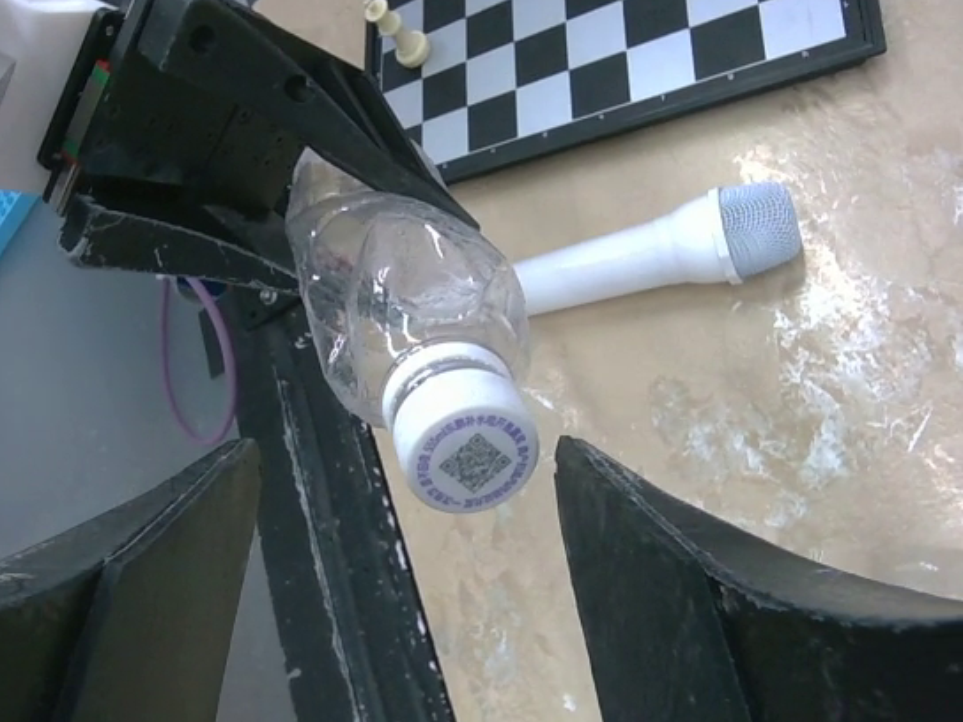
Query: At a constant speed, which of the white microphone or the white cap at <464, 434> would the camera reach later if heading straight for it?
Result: the white microphone
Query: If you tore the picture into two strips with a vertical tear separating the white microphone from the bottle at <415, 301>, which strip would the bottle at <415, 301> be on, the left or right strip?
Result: left
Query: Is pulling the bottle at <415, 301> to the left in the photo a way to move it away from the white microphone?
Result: yes
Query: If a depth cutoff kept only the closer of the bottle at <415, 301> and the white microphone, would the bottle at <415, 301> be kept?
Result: yes
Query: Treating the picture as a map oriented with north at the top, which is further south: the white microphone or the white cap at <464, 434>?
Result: the white cap
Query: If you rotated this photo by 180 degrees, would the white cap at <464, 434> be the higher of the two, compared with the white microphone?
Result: yes
